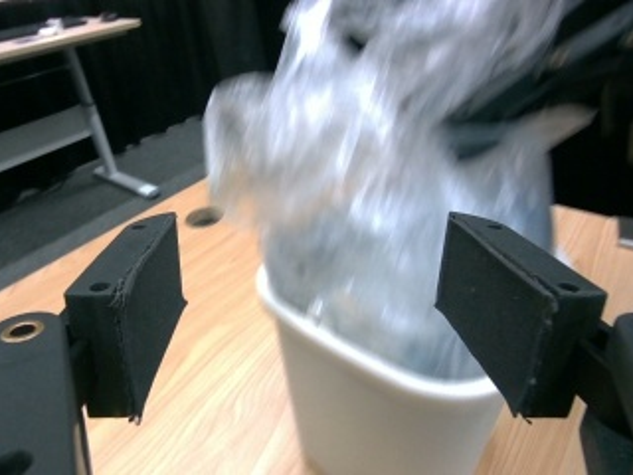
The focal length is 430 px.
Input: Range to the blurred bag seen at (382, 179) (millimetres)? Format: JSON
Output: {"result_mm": 165}
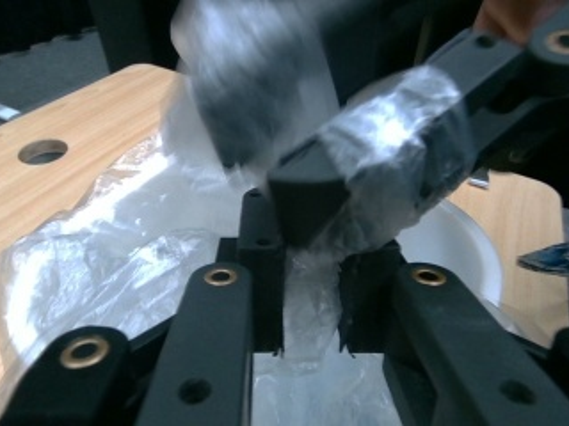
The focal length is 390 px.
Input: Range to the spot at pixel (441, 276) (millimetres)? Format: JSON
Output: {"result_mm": 78}
